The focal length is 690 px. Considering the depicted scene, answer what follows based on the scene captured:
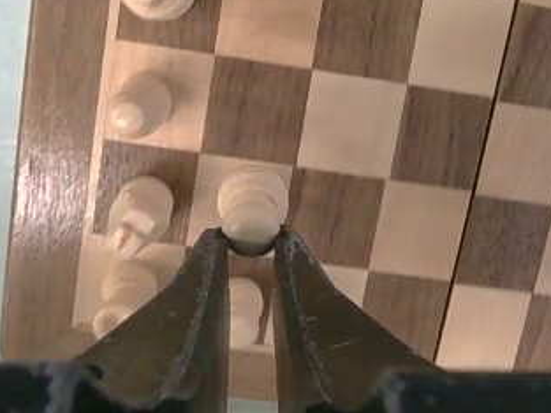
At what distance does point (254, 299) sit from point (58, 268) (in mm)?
63

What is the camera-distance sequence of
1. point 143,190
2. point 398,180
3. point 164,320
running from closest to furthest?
point 164,320
point 143,190
point 398,180

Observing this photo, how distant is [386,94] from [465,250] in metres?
0.059

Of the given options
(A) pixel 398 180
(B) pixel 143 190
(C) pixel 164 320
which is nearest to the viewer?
(C) pixel 164 320

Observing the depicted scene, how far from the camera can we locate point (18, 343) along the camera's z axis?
0.225 m

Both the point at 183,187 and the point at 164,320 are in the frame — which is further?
the point at 183,187

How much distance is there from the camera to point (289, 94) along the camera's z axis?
210 millimetres

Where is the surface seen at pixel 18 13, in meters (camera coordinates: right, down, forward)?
(-0.085, -0.064, 0.220)

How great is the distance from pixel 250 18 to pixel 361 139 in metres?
0.051

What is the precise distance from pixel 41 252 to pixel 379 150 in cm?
11.2

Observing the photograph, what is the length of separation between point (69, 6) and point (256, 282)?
0.339 feet

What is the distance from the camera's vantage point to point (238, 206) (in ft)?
0.481

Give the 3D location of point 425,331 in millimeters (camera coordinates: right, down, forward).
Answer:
(50, 42, 235)

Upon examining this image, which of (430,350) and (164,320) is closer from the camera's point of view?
(164,320)

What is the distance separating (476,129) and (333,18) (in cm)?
5.7

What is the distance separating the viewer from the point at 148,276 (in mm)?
221

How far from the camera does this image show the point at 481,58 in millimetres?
212

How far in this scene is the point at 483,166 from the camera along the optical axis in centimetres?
22.1

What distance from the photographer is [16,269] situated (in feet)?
0.717

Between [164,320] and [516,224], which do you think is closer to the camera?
[164,320]

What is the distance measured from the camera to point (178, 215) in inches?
8.58

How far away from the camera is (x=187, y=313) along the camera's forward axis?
0.097m

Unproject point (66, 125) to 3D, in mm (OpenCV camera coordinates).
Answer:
(-64, -25, 208)
